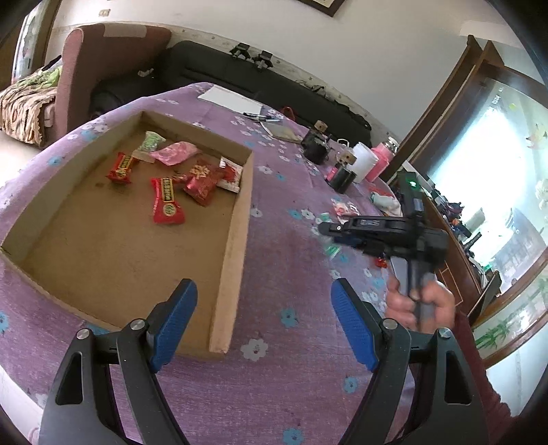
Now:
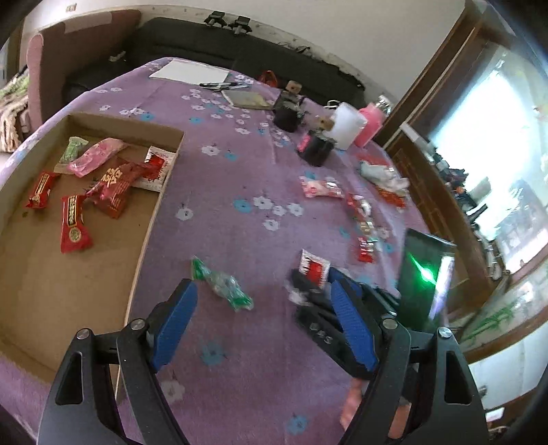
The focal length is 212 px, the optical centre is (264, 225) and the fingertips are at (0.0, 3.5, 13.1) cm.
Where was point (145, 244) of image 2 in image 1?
[240, 229]
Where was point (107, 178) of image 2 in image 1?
[196, 171]
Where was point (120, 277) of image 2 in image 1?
[213, 253]
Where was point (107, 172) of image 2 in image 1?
[195, 167]
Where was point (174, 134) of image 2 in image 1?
[243, 150]
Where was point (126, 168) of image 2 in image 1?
[212, 168]
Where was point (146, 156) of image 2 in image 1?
[220, 163]
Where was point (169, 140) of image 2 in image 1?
[236, 155]
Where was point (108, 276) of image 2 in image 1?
[201, 250]
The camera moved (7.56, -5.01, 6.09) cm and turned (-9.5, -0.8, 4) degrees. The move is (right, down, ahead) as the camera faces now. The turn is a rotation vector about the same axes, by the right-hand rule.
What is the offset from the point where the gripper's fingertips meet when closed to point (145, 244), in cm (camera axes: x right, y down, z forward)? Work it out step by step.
In image 1: (240, 229)
Lens distortion: too large to triangulate
Depth by eye ≈ 14.3 cm
Right of the camera ≈ -9.1 cm
Down from the camera ≈ 1.5 cm
Offset = (right, down, depth) - fingertips = (-9.1, 1.5, 14.3) - (0.0, 3.5, 13.1) = (-9.1, -2.0, 1.2) cm
Between the fingers? no
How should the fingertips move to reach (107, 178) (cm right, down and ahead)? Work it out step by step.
In image 1: (196, 171)
Lens distortion: too large to triangulate
Depth by eye ≈ 16.9 cm
Right of the camera ≈ -16.1 cm
Down from the camera ≈ -4.9 cm
Offset = (right, down, depth) - fingertips = (-16.1, -4.9, 16.9) - (0.0, 3.5, 13.1) = (-16.1, -8.4, 3.8) cm
Between the fingers? no
